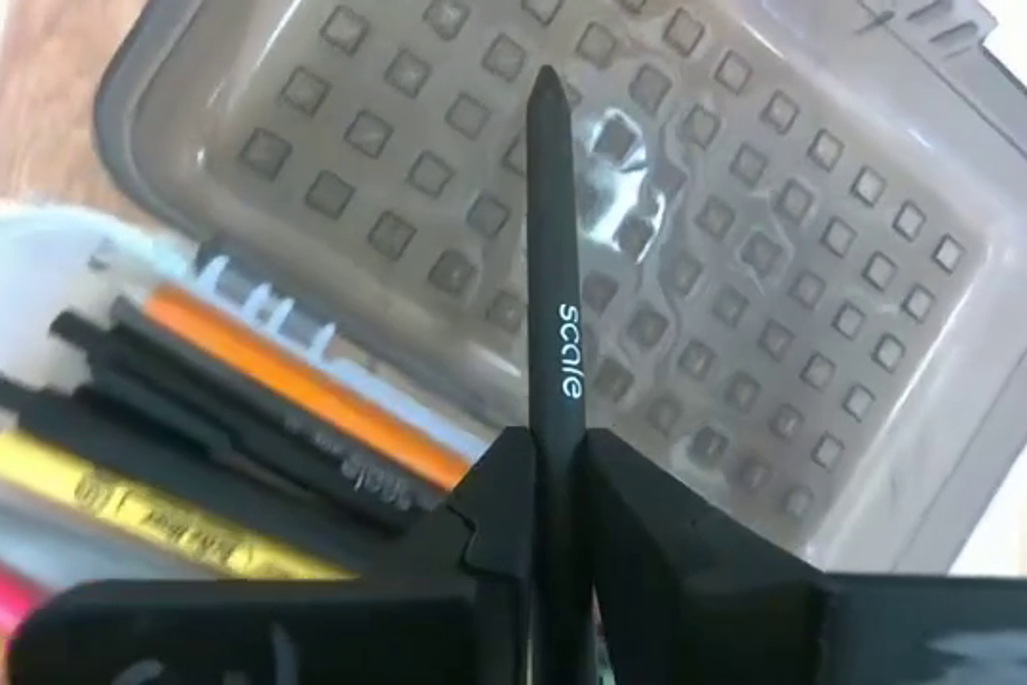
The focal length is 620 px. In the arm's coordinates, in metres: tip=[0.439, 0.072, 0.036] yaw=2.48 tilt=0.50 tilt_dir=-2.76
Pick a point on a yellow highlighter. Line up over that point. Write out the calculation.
Yellow highlighter: pixel (151, 503)
Where the gripper would land: (485, 433)
Error right in the image ~ -0.073 m
Error up in the image ~ -0.012 m
Image right, in the arm's axes = (cos(yaw), sin(yaw)) = (cos(2.48), sin(2.48)) = (-0.789, 0.614)
Image up, in the arm's axes = (-sin(yaw), cos(yaw)) = (-0.614, -0.789)
Move = error right * image right + error up * image up = -0.073 * (-0.789, 0.614) + (-0.012) * (-0.614, -0.789) = (0.065, -0.035) m
Target = tip + move = (0.439, 0.072) + (0.065, -0.035) = (0.504, 0.037) m
Length of the move = sqrt(0.065**2 + (-0.035)**2) = 0.074 m
Lined up before the move (within 0.02 m)? 0.074 >= 0.02, so no
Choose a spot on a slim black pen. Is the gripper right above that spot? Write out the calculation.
Slim black pen: pixel (548, 286)
Where the gripper would land: (485, 433)
Error right in the image ~ -0.003 m
Error up in the image ~ 0.028 m
Image right, in the arm's axes = (cos(yaw), sin(yaw)) = (cos(2.48), sin(2.48)) = (-0.789, 0.614)
Image up, in the arm's axes = (-sin(yaw), cos(yaw)) = (-0.614, -0.789)
Move = error right * image right + error up * image up = -0.003 * (-0.789, 0.614) + 0.028 * (-0.614, -0.789) = (-0.015, -0.024) m
Target = tip + move = (0.439, 0.072) + (-0.015, -0.024) = (0.424, 0.048) m
Length of the move = sqrt((-0.015)**2 + (-0.024)**2) = 0.028 m
Lined up (within 0.02 m)? 0.028 >= 0.02, so no
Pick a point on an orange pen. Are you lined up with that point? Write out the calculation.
Orange pen: pixel (310, 389)
Where the gripper would land: (485, 433)
Error right in the image ~ -0.041 m
Error up in the image ~ 0.011 m
Image right, in the arm's axes = (cos(yaw), sin(yaw)) = (cos(2.48), sin(2.48)) = (-0.789, 0.614)
Image up, in the arm's axes = (-sin(yaw), cos(yaw)) = (-0.614, -0.789)
Move = error right * image right + error up * image up = -0.041 * (-0.789, 0.614) + 0.011 * (-0.614, -0.789) = (0.026, -0.034) m
Target = tip + move = (0.439, 0.072) + (0.026, -0.034) = (0.465, 0.038) m
Length of the move = sqrt(0.026**2 + (-0.034)**2) = 0.043 m
Lined up (within 0.02 m)? 0.043 >= 0.02, so no
